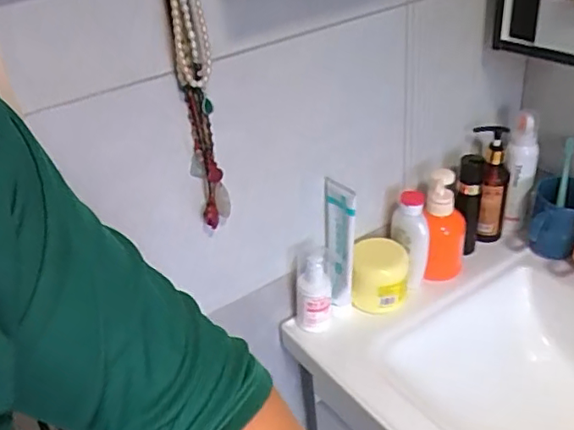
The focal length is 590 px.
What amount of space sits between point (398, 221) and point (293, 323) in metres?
0.202

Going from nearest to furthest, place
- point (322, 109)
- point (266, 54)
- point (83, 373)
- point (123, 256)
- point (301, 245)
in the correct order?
point (83, 373), point (123, 256), point (266, 54), point (322, 109), point (301, 245)

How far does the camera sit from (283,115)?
0.671 meters

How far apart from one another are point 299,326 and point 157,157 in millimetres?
312

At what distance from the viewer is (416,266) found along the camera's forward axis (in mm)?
853

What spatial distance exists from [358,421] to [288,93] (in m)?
0.412

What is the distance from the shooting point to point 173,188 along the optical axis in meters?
0.660

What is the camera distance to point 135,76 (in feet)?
1.762

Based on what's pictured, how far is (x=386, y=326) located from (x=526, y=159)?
0.317m

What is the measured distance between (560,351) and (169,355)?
68.0 cm

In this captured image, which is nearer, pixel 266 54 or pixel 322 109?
pixel 266 54

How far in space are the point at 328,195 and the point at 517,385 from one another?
366 mm

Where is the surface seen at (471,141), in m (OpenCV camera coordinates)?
(0.288, -0.114, 0.925)

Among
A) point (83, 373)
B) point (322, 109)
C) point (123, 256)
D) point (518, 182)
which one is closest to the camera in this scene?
point (83, 373)

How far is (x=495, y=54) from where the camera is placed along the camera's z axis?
0.833m

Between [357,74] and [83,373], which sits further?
[357,74]

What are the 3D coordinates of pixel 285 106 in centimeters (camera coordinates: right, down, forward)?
(-0.1, -12.2, 66.4)

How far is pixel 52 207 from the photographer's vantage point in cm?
24.9

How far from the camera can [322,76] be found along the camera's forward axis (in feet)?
2.121

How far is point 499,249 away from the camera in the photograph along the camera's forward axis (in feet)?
3.055

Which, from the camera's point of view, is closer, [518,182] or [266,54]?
[266,54]

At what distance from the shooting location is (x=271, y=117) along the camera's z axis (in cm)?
66.8

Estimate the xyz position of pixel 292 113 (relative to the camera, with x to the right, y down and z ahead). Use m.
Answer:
(0.006, -0.115, 0.675)
